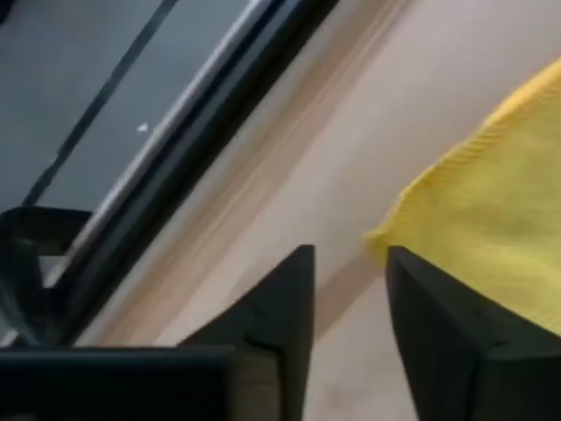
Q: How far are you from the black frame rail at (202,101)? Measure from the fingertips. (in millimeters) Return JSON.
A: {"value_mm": 119}
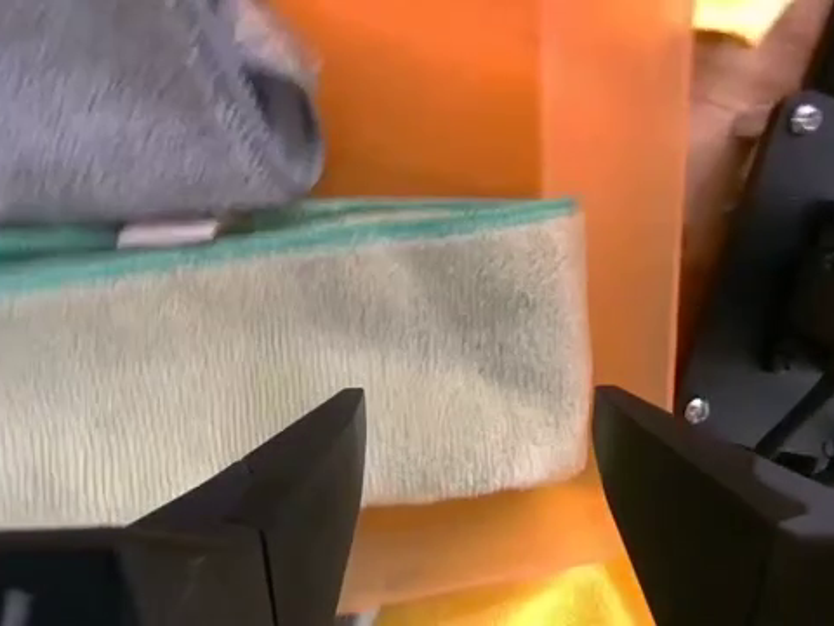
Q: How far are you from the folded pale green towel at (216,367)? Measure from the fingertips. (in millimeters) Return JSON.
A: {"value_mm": 75}
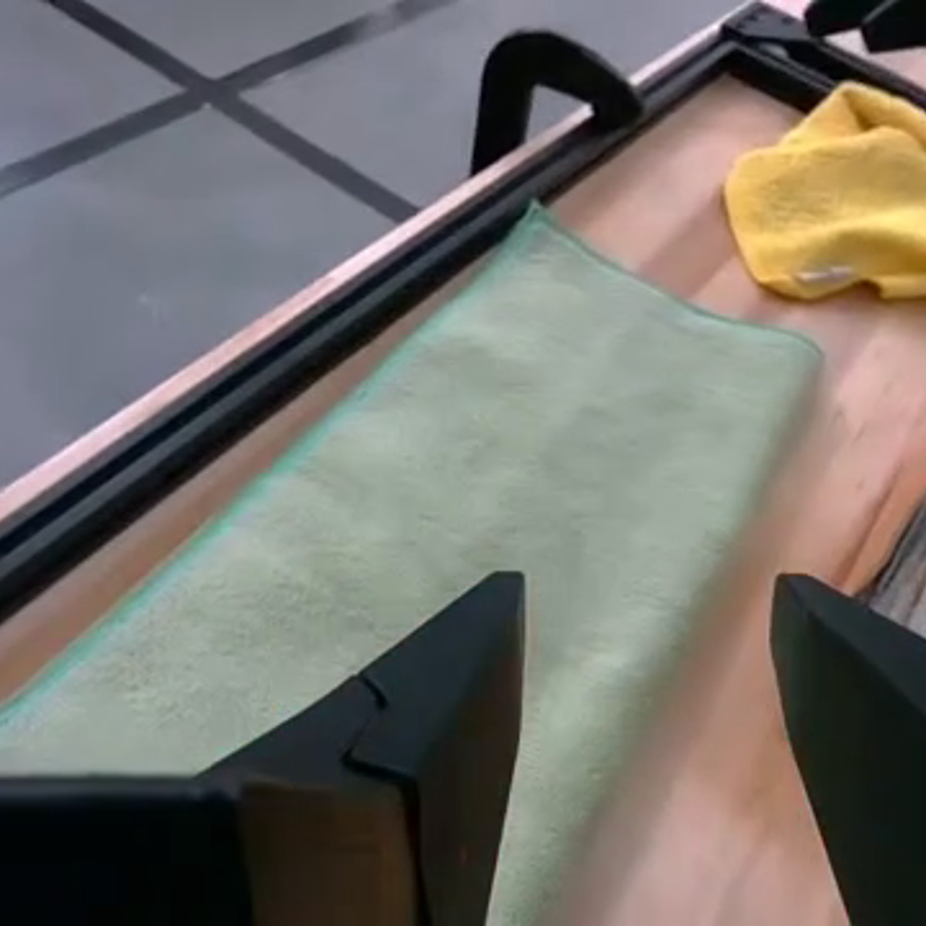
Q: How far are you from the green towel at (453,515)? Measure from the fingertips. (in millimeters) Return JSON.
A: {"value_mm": 222}
